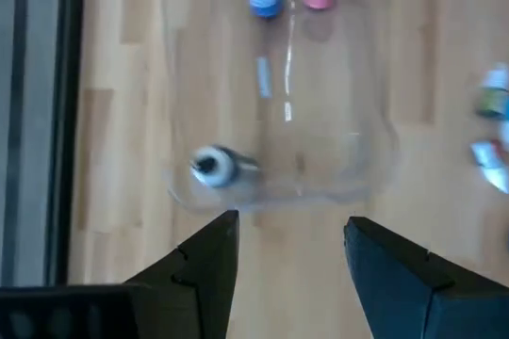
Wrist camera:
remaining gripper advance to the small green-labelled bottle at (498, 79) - 22.6 cm
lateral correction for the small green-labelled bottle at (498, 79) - Right
